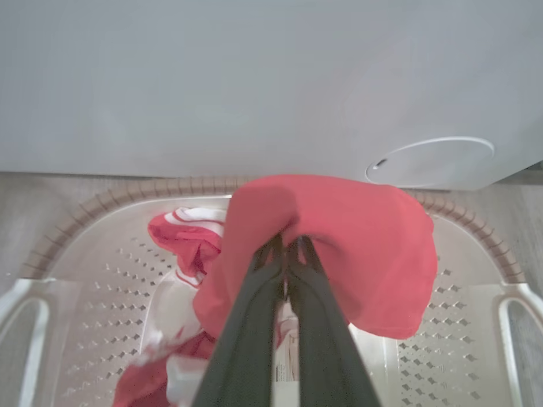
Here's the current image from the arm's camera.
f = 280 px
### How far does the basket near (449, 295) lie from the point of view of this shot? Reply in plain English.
The basket near (449, 295) lies at roughly 224 millimeters from the camera.

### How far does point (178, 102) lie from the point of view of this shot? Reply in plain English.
Point (178, 102) lies at roughly 192 millimeters from the camera.

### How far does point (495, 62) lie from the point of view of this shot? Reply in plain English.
Point (495, 62) lies at roughly 142 millimeters from the camera.

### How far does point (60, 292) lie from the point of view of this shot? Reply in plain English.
Point (60, 292) lies at roughly 174 millimeters from the camera.

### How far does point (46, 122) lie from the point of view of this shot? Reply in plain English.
Point (46, 122) lies at roughly 223 millimeters from the camera.

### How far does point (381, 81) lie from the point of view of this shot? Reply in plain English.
Point (381, 81) lies at roughly 163 millimeters from the camera.

